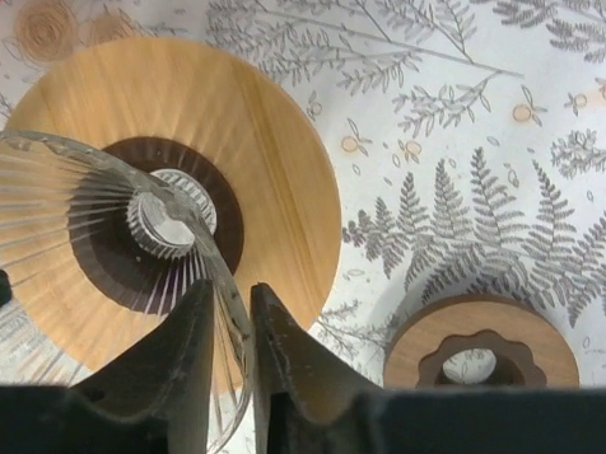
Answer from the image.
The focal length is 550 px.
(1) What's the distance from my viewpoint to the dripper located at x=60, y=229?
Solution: Roughly 6.8in.
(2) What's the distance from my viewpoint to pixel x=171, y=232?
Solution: Roughly 7.1in.
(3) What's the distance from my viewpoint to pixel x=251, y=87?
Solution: Roughly 6.2in.
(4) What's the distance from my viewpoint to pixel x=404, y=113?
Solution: Roughly 11.8in.
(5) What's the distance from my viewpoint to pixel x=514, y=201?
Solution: Roughly 12.2in.
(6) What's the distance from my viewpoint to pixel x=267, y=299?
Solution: Roughly 4.8in.
